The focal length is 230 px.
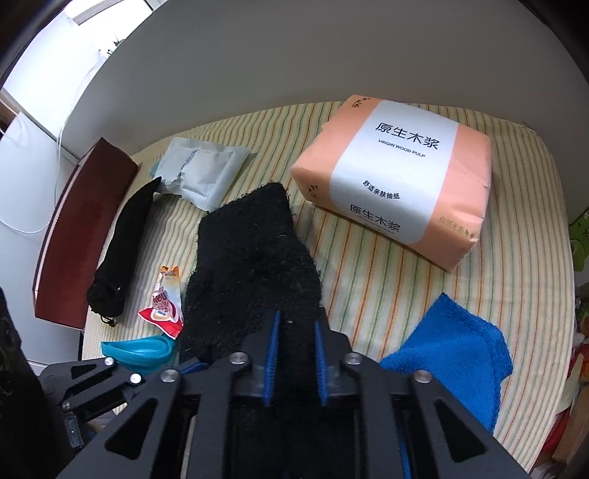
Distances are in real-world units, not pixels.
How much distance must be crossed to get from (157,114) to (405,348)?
0.398 m

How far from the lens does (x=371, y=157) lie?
10.6cm

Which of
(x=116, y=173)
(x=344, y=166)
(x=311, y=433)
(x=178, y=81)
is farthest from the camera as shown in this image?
(x=116, y=173)

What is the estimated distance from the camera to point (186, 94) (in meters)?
0.209

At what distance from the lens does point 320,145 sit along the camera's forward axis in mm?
121

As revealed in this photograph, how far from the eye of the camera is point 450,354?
0.079 metres

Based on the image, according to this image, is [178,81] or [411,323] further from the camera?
[178,81]

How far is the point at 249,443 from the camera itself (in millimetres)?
87

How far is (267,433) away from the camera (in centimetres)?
8.8

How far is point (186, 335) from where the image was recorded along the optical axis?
0.451 ft

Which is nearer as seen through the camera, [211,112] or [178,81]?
[178,81]

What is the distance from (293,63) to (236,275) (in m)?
0.198

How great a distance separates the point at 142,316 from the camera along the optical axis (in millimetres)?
161

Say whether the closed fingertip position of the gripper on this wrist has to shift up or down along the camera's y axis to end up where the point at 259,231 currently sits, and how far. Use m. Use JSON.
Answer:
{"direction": "up", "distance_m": 0.051}

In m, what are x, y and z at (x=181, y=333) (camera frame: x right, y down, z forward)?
(-0.080, 0.055, 0.141)

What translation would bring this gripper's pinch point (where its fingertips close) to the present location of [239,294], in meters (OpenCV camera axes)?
(-0.034, -0.013, 0.003)

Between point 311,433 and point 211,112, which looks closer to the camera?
point 311,433

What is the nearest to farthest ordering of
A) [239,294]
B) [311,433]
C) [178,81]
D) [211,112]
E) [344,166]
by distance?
1. [311,433]
2. [344,166]
3. [239,294]
4. [178,81]
5. [211,112]

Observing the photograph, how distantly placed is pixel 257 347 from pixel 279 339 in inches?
0.97

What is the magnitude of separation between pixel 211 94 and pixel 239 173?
0.415 feet

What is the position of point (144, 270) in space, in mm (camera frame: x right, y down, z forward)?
(-158, 16, 201)

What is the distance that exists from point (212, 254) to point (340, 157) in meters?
0.103

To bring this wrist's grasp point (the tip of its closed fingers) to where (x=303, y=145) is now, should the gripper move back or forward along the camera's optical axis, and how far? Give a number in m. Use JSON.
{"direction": "forward", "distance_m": 0.054}

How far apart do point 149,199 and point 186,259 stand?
0.274ft

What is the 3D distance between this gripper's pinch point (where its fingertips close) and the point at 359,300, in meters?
0.038

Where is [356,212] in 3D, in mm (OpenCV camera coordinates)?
(34, -23, 120)
